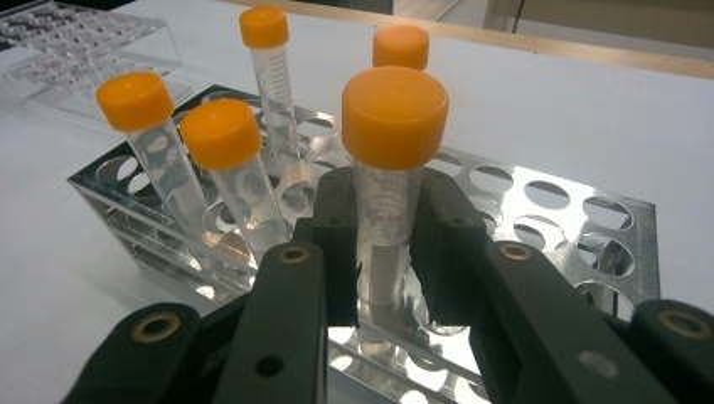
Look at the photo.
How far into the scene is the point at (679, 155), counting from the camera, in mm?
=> About 284 mm.
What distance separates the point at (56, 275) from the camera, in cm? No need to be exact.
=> I'd estimate 22 cm.
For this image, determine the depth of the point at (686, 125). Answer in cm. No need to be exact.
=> Roughly 31 cm from the viewpoint.
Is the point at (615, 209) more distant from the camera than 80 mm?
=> Yes.
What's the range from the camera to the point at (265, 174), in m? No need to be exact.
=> The point at (265, 174) sits about 0.12 m away.
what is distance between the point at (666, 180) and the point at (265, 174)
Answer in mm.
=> About 293 mm, straight-line.
